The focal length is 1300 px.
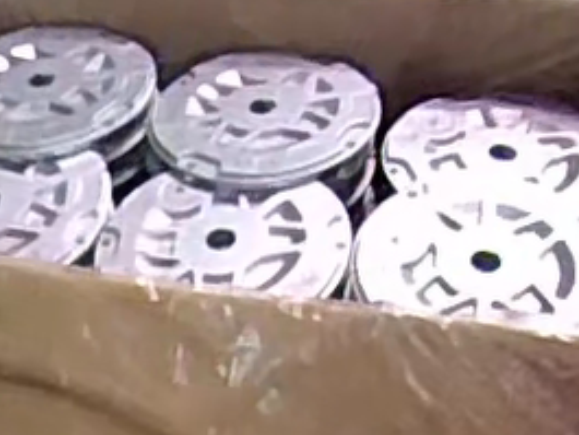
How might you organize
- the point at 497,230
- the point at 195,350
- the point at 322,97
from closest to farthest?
the point at 195,350 < the point at 497,230 < the point at 322,97

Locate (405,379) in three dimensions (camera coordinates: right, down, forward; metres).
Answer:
(0.053, 0.073, 0.602)

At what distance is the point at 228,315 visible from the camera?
24.18 inches

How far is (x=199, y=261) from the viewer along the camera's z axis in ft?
2.32

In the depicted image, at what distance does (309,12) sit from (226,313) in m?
0.26

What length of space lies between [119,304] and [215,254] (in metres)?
0.09

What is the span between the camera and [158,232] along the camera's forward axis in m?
0.72

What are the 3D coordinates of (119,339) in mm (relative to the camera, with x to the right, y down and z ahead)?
(-82, 58, 630)

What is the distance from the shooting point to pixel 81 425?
64.5 cm

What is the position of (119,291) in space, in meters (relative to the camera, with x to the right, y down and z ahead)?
(-0.081, 0.035, 0.623)

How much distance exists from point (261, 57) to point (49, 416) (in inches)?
11.01

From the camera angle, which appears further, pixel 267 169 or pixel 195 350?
pixel 267 169

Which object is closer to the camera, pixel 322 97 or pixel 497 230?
pixel 497 230

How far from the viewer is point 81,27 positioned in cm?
84.2

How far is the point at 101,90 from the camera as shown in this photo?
0.80 m

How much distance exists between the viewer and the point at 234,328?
61.3 centimetres

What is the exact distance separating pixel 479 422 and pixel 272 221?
177 mm

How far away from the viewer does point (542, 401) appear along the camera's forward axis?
1.950ft

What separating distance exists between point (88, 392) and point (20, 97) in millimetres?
231

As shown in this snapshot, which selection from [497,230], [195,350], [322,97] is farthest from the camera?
[322,97]

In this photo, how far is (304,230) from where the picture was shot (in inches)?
28.01

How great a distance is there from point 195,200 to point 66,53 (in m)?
0.16
